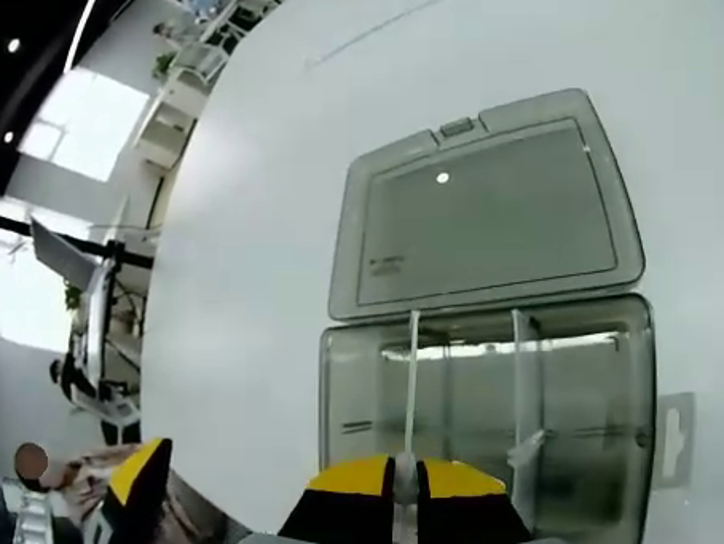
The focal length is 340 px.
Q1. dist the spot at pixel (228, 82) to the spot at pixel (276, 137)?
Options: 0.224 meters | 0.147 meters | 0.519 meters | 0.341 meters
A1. 0.519 meters

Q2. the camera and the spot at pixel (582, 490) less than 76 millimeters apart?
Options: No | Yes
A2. No

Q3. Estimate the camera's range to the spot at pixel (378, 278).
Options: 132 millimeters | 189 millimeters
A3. 189 millimeters

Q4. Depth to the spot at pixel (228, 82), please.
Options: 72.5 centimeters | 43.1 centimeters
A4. 72.5 centimeters

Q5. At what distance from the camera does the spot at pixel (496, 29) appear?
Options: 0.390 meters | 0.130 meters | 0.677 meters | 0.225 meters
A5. 0.225 meters

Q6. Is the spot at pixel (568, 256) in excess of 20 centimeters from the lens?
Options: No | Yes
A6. No

